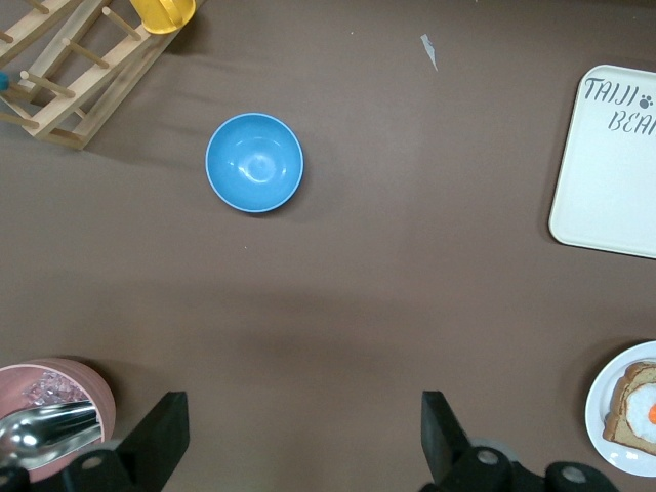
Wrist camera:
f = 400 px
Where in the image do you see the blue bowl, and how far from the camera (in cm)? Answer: <254, 163>, 57.9 cm
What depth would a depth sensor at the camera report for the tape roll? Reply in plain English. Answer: I'd need a view that shows the tape roll, and this one doesn't.
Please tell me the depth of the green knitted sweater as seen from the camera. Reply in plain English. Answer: I can't spot any green knitted sweater.
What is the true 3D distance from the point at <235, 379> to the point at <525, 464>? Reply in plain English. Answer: I'd say 49.7 cm.
